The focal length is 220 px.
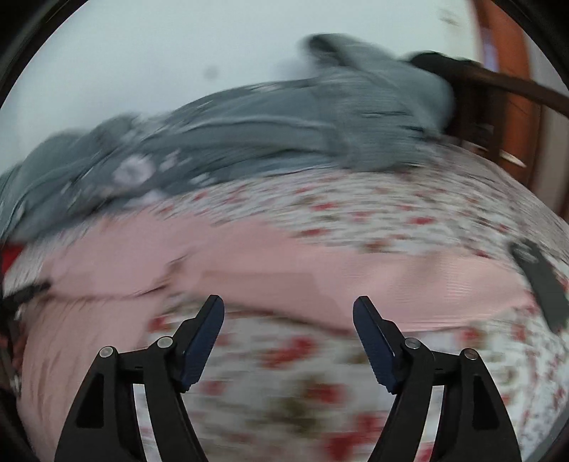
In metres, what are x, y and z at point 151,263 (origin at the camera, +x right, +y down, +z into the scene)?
(-0.171, 0.027, 0.235)

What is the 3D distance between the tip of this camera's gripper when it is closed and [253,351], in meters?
0.042

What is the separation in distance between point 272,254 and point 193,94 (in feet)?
2.301

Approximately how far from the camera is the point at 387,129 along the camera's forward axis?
36.2 cm

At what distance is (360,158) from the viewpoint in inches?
16.08

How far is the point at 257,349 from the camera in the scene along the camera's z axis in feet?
0.430

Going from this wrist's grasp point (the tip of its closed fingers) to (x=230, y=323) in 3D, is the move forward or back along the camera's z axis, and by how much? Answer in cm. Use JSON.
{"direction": "forward", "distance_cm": 2.3}

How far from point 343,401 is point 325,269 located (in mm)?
118

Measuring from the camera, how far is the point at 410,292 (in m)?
0.159

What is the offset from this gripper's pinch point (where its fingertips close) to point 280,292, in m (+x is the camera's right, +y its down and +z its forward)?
(-0.008, 0.004, 0.047)

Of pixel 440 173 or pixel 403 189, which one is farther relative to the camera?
pixel 440 173

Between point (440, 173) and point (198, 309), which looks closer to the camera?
point (198, 309)

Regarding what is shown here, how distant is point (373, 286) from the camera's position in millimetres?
171

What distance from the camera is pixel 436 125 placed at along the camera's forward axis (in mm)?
367

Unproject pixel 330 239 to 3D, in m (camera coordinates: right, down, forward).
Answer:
(0.046, -0.003, 0.240)

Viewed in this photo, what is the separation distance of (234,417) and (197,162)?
1.435 feet

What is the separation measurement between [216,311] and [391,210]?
0.266 meters

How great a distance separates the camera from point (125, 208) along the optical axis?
1.328 ft

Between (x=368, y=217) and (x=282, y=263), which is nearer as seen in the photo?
(x=282, y=263)

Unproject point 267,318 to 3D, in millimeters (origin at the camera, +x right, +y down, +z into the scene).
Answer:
(-15, 56, 154)

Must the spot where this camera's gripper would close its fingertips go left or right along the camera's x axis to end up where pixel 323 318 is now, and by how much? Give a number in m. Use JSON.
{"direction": "right", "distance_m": 0.024}

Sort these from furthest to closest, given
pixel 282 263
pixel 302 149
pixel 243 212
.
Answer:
pixel 302 149, pixel 243 212, pixel 282 263

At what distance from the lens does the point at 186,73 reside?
524mm

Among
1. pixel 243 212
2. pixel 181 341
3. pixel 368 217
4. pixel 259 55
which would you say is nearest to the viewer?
pixel 181 341

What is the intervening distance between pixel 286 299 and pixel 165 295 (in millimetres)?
120

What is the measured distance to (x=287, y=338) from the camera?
0.137 m

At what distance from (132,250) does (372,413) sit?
0.339 m
